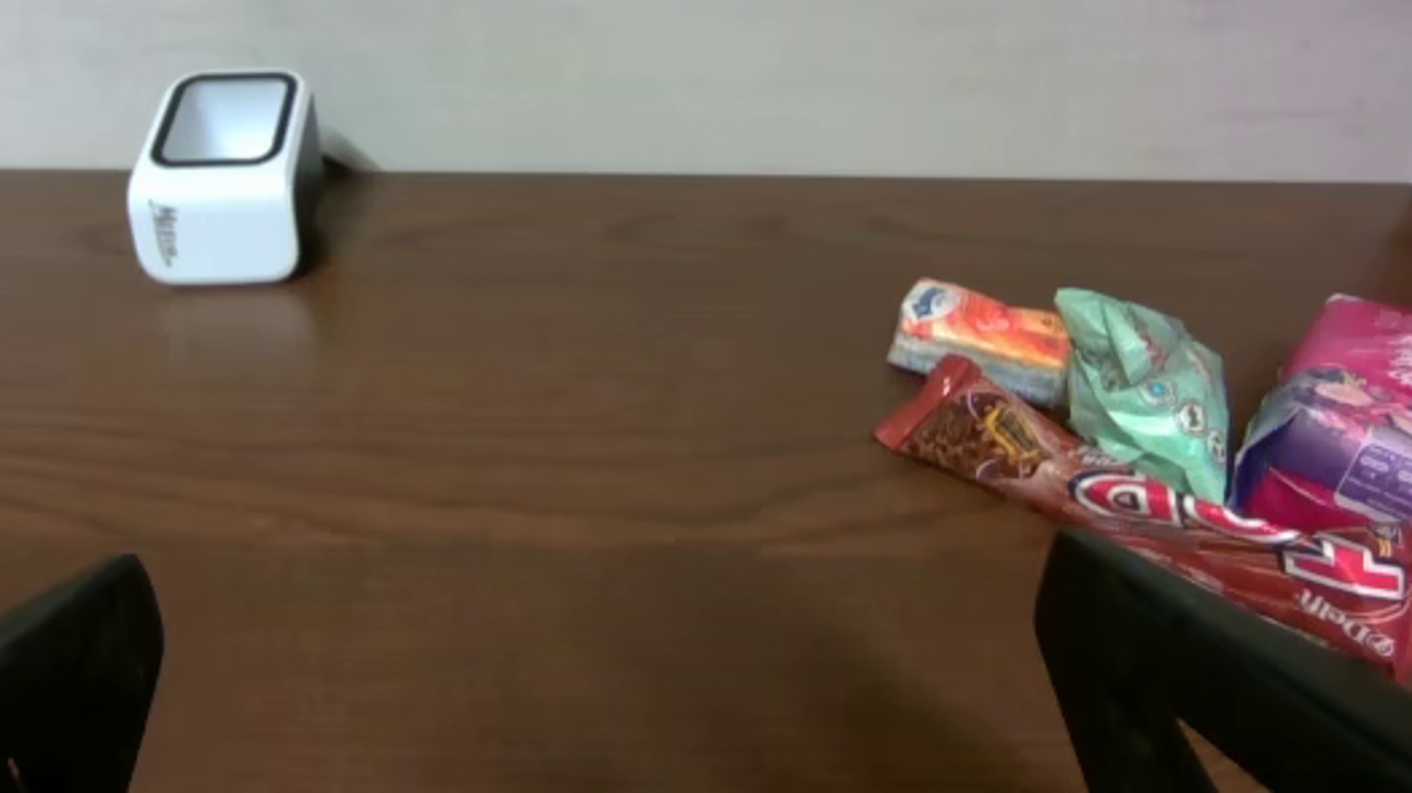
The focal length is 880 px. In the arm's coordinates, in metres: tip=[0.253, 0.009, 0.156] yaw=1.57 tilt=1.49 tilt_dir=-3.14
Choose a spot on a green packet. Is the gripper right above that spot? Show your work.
Green packet: pixel (1147, 401)
Going straight down, the gripper lands: below the picture
Offset right in the picture ≈ 0.215 m
Offset up in the picture ≈ 0.211 m
Picture right, in the arm's axes = (cos(yaw), sin(yaw)) = (cos(1.57), sin(1.57)) = (0.001, 1.000)
Picture up, in the arm's axes = (-sin(yaw), cos(yaw)) = (-1.000, 0.001)
Move = offset right * picture right + offset up * picture up = 0.215 * (0.001, 1.000) + 0.211 * (-1.000, 0.001) = (-0.211, 0.215) m
Target = tip + move = (0.253, 0.009) + (-0.211, 0.215) = (0.042, 0.224) m
Distance to move = sqrt((-0.211)^2 + 0.215^2) = 0.301 m
Lined up (within 0.02 m)? 0.301 >= 0.02, so no
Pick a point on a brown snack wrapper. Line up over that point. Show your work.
Brown snack wrapper: pixel (1346, 579)
Going straight down, the gripper lands: below the picture
Offset right in the picture ≈ 0.229 m
Offset up in the picture ≈ 0.125 m
Picture right, in the arm's axes = (cos(yaw), sin(yaw)) = (cos(1.57), sin(1.57)) = (0.001, 1.000)
Picture up, in the arm's axes = (-sin(yaw), cos(yaw)) = (-1.000, 0.001)
Move = offset right * picture right + offset up * picture up = 0.229 * (0.001, 1.000) + 0.125 * (-1.000, 0.001) = (-0.125, 0.229) m
Target = tip + move = (0.253, 0.009) + (-0.125, 0.229) = (0.128, 0.238) m
Distance to move = sqrt((-0.125)^2 + 0.229^2) = 0.261 m
Lined up before moving (within 0.02 m)? 0.261 >= 0.02, so no
